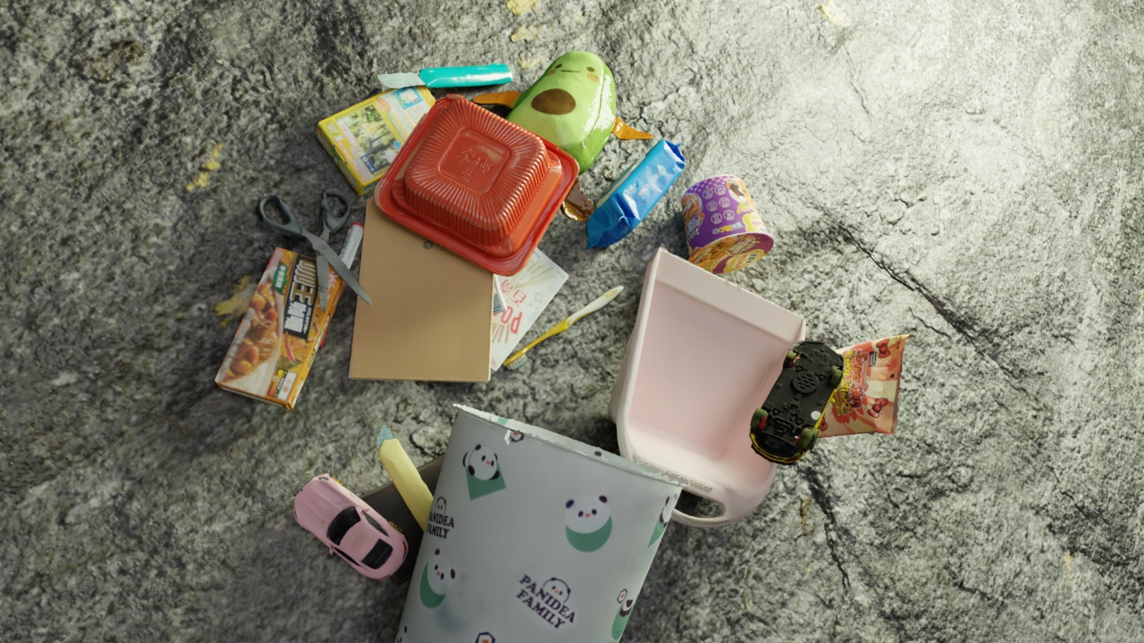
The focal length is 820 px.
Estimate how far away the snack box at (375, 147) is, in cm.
93.3
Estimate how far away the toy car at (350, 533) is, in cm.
78.9
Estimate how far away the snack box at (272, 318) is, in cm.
82.1
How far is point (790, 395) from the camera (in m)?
0.905
